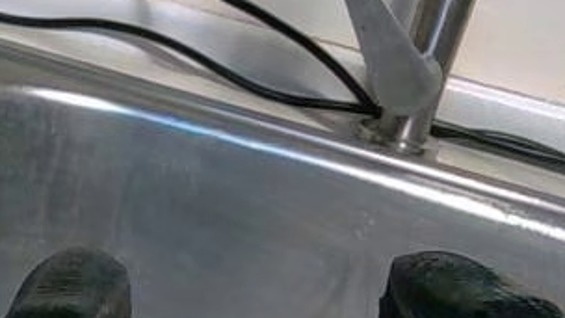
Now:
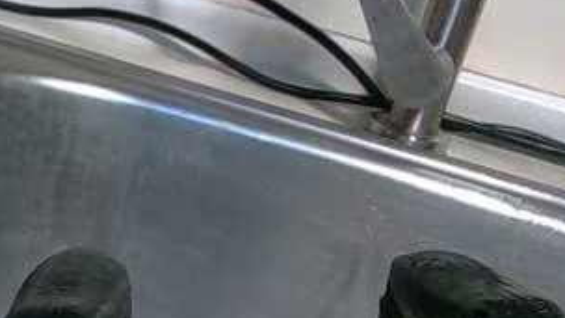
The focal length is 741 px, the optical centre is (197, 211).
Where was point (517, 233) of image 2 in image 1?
[507, 237]
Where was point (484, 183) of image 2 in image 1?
[473, 188]
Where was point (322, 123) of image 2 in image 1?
[313, 131]
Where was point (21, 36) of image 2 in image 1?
[13, 47]
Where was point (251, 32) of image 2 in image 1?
[242, 41]
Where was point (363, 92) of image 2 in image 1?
[353, 99]
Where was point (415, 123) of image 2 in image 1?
[405, 130]
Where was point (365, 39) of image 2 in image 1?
[353, 47]
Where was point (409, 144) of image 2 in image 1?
[399, 150]
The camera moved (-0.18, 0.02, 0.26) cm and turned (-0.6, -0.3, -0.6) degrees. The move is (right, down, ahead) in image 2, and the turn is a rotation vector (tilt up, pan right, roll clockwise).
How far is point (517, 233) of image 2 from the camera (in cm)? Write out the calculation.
Match in image 1: (507, 237)
Lens distortion: small
With the camera's turn undone = (507, 237) rotated by (0.6, 0.3, 0.6) degrees = (511, 233)
Parallax in x = 511 − 517 = -6 px, too small to triangulate
Depth by eye ≈ 35.6 cm
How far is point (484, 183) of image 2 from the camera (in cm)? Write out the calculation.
Match in image 1: (473, 188)
Lens distortion: small
With the camera's turn undone = (473, 188) rotated by (0.6, 0.3, 0.6) degrees = (478, 183)
Parallax in x = 478 − 484 = -6 px, too small to triangulate
Depth by eye ≈ 36.6 cm
